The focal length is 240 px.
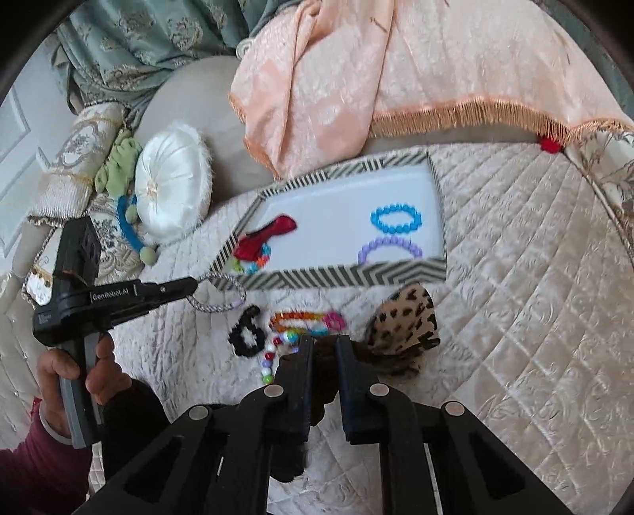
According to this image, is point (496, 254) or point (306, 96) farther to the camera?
point (306, 96)

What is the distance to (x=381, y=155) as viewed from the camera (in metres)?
0.451

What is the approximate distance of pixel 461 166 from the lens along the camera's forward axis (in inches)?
12.45

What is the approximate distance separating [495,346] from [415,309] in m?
0.091

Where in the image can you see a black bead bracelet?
[247,337]

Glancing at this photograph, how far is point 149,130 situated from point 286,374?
40.98 inches

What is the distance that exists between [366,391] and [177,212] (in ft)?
2.319

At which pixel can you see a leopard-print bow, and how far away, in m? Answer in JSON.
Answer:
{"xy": [407, 323], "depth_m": 0.145}

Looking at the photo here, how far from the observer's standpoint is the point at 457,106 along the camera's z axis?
0.991 ft

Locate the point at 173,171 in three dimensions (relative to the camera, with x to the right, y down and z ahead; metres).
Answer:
(-0.409, -0.307, 0.548)

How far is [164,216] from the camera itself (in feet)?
1.992

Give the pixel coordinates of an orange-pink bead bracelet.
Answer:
(305,321)

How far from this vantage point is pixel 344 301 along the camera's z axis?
257mm

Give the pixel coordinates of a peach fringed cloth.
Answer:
(396, 71)

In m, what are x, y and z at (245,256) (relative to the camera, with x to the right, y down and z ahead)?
(-0.116, -0.039, 0.373)

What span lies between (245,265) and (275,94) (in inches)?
15.09

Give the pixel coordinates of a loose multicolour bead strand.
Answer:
[269, 355]

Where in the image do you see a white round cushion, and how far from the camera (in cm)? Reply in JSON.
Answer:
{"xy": [172, 182], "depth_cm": 55.7}

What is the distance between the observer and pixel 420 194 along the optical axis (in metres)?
0.309

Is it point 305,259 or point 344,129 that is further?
point 344,129

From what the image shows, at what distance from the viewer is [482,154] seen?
0.314 metres

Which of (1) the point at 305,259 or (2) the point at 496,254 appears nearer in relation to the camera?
(2) the point at 496,254

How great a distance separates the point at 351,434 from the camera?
61mm
